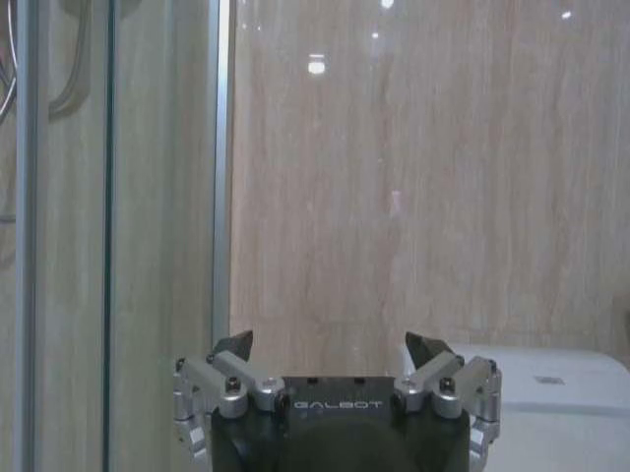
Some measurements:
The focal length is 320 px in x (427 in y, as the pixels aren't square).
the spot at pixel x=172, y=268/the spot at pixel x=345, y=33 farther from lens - the spot at pixel x=345, y=33
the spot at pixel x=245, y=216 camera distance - 749 millimeters
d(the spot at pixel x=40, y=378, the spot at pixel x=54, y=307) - 54 millimeters
